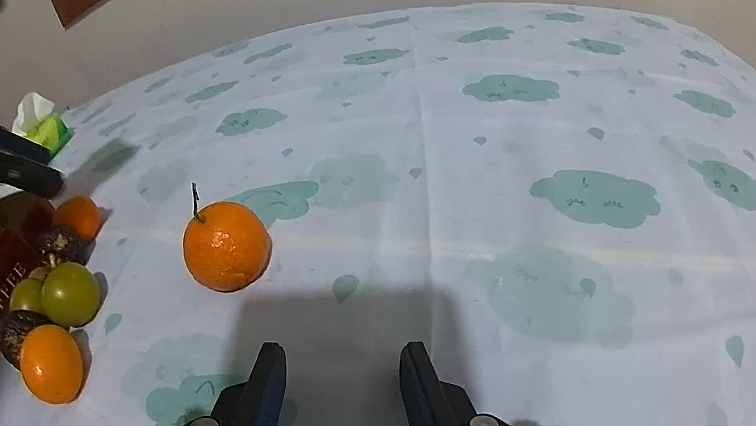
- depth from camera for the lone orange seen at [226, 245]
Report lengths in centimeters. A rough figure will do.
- About 15 centimeters
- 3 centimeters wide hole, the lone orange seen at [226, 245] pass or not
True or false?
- False
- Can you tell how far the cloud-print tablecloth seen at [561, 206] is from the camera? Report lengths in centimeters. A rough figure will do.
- About 16 centimeters
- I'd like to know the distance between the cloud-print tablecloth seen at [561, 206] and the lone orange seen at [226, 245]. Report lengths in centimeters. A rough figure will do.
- About 15 centimeters
